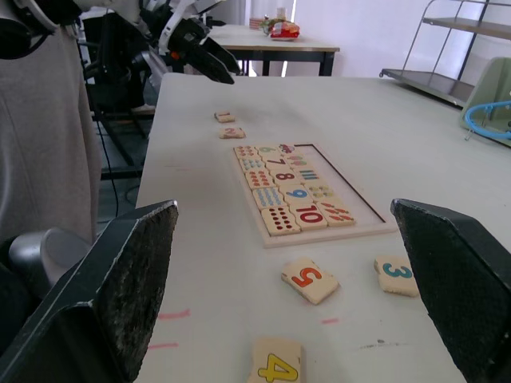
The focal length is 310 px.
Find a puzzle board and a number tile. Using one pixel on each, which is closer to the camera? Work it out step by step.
Puzzle board: pixel (314, 165), depth ≈ 37.9 cm
Number tile: pixel (311, 281), depth ≈ 21.8 cm
Comparison: 21.8 < 37.9
Closer to the camera: number tile
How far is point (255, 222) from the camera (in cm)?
28.2
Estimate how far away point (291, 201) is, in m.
0.306
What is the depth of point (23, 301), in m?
0.349
